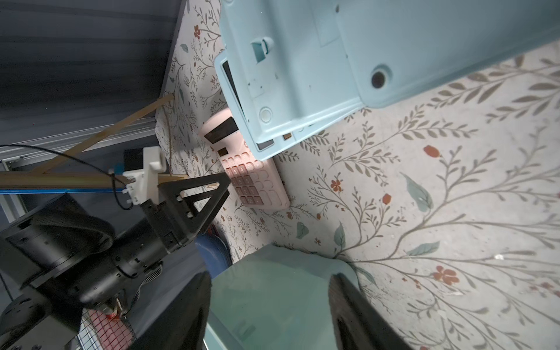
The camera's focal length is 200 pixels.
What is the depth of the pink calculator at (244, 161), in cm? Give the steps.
Physical span ≈ 14.4 cm
Edge pixels: (215, 114), (275, 209)
Apparent span = √((275 − 215)² + (209 − 114)²) = 112 px
Distance from the camera = focal length × physical span ÷ apparent span = 200 × 14.4 ÷ 112 = 25.7 cm
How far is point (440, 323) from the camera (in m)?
0.17
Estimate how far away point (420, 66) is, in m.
0.09
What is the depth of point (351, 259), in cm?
22.3
